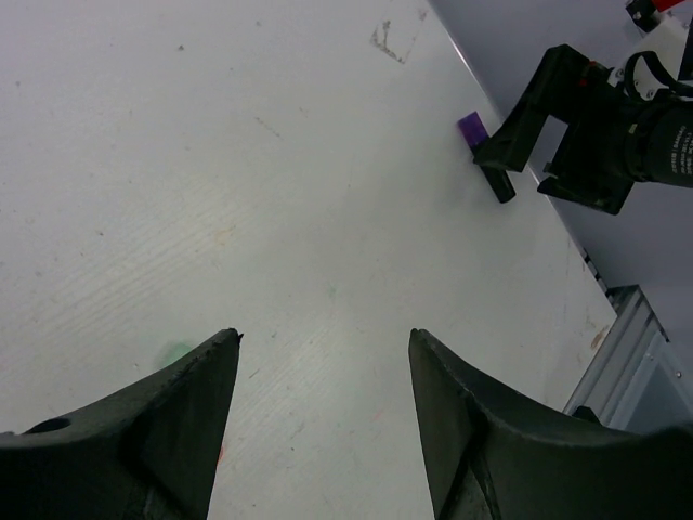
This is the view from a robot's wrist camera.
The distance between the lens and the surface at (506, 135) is 36.6 centimeters.
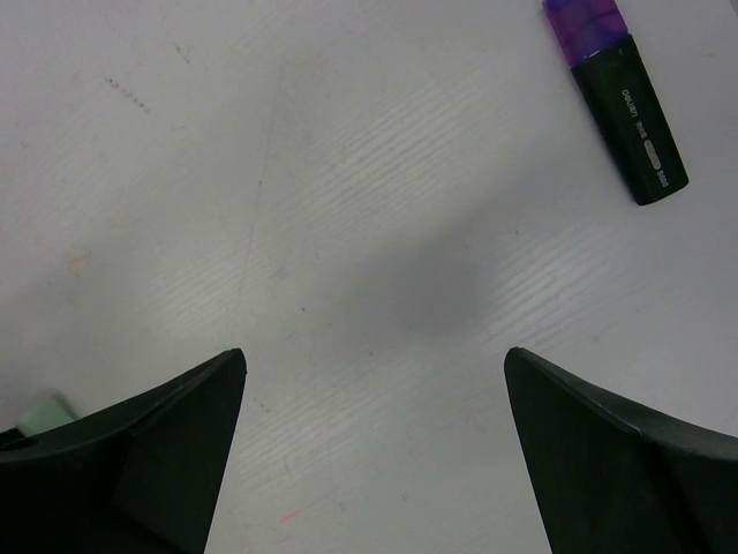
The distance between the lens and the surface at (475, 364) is 24.9 centimeters.
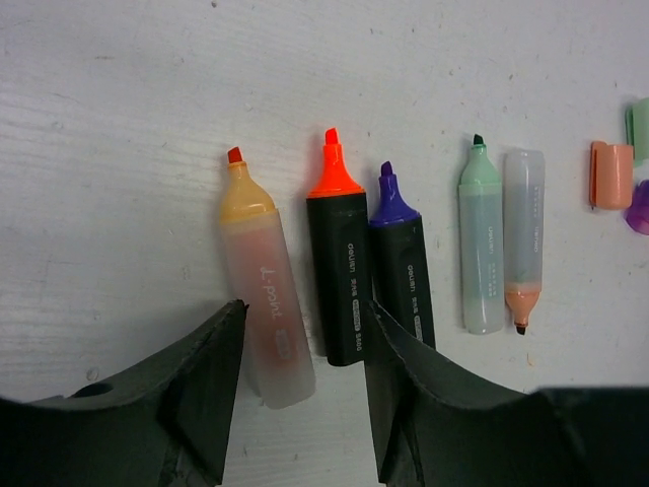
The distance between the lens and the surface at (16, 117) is 12.5 centimeters.
